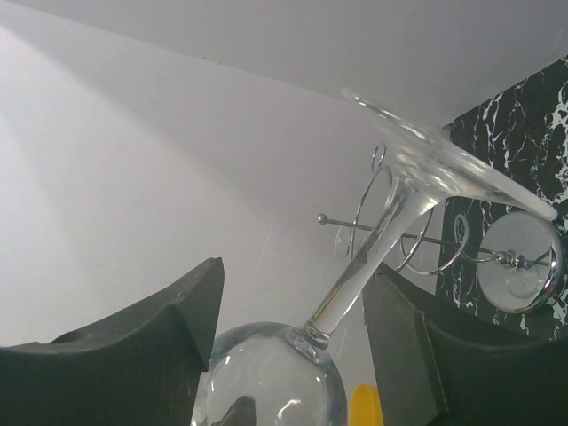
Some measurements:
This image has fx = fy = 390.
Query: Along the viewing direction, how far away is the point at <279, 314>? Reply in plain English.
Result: The point at <279, 314> appears at a camera distance of 70.7 centimetres.
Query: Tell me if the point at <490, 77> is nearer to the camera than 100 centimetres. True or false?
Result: true
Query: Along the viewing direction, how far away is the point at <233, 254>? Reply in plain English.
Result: The point at <233, 254> sits 70.3 centimetres from the camera.
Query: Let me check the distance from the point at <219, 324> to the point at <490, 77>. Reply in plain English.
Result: The Euclidean distance from the point at <219, 324> to the point at <490, 77> measures 62.0 centimetres.
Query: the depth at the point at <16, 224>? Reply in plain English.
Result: Measured from the camera, the point at <16, 224> is 63.6 centimetres away.
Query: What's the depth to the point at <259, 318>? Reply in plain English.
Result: The distance between the lens and the point at <259, 318> is 69.9 centimetres.
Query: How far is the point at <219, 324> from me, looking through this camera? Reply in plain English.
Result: The point at <219, 324> is at a depth of 68.2 centimetres.
